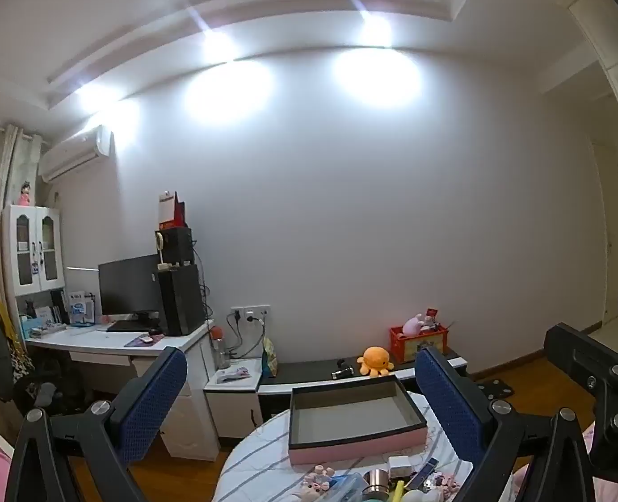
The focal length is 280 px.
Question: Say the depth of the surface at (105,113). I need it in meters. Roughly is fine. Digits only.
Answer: 1.7

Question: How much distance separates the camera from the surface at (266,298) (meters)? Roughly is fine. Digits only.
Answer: 1.6

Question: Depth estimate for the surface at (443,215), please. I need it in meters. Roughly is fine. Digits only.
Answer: 1.6

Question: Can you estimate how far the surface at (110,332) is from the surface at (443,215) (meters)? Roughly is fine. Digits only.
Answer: 2.3

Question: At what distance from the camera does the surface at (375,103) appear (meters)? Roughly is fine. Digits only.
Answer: 1.6

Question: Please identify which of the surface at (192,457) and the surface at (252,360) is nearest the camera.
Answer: surface at (192,457)

